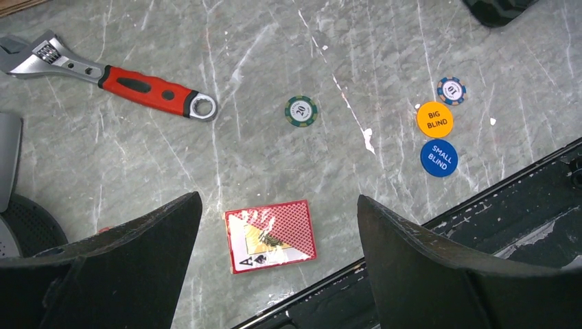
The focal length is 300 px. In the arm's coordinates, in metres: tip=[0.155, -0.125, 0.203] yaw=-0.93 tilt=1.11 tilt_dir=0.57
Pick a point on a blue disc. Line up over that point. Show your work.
Blue disc: pixel (439, 157)
Going straight down, the gripper lands at: (263, 216)
Error right in the picture ~ 0.220 m
Error up in the picture ~ 0.077 m
Picture right, in the arm's axes = (cos(yaw), sin(yaw)) = (cos(-0.93), sin(-0.93)) = (0.598, -0.802)
Picture up, in the arm's axes = (-sin(yaw), cos(yaw)) = (0.802, 0.598)
Move = error right * picture right + error up * picture up = 0.220 * (0.598, -0.802) + 0.077 * (0.802, 0.598) = (0.193, -0.130) m
Goal = tip + move = (0.155, -0.125) + (0.193, -0.130) = (0.348, -0.255) m
Distance to move = sqrt(0.193**2 + (-0.130)**2) = 0.233 m
Lined up to begin with (within 0.02 m)? 0.233 >= 0.02, so no
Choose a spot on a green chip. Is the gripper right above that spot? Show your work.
Green chip: pixel (300, 107)
Going straight down, the gripper lands at: (263, 216)
Error right in the picture ~ 0.042 m
Error up in the picture ~ 0.133 m
Picture right, in the arm's axes = (cos(yaw), sin(yaw)) = (cos(-0.93), sin(-0.93)) = (0.598, -0.802)
Picture up, in the arm's axes = (-sin(yaw), cos(yaw)) = (0.802, 0.598)
Move = error right * picture right + error up * picture up = 0.042 * (0.598, -0.802) + 0.133 * (0.802, 0.598) = (0.132, 0.046) m
Goal = tip + move = (0.155, -0.125) + (0.132, 0.046) = (0.287, -0.079) m
Distance to move = sqrt(0.132**2 + 0.046**2) = 0.140 m
Lined up (within 0.02 m)? 0.140 >= 0.02, so no
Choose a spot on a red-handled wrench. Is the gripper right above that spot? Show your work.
Red-handled wrench: pixel (43, 57)
Going straight down, the gripper lands at: (263, 216)
Error right in the picture ~ -0.253 m
Error up in the picture ~ 0.173 m
Picture right, in the arm's axes = (cos(yaw), sin(yaw)) = (cos(-0.93), sin(-0.93)) = (0.598, -0.802)
Picture up, in the arm's axes = (-sin(yaw), cos(yaw)) = (0.802, 0.598)
Move = error right * picture right + error up * picture up = -0.253 * (0.598, -0.802) + 0.173 * (0.802, 0.598) = (-0.013, 0.306) m
Goal = tip + move = (0.155, -0.125) + (-0.013, 0.306) = (0.142, 0.181) m
Distance to move = sqrt((-0.013)**2 + 0.306**2) = 0.306 m
Lined up (within 0.02 m)? 0.306 >= 0.02, so no
